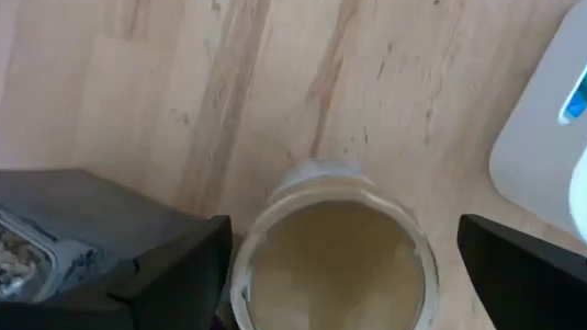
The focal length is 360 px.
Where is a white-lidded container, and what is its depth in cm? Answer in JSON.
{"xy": [324, 186], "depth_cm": 9.5}
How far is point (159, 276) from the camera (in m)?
0.066
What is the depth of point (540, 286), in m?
0.073
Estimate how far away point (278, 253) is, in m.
0.099
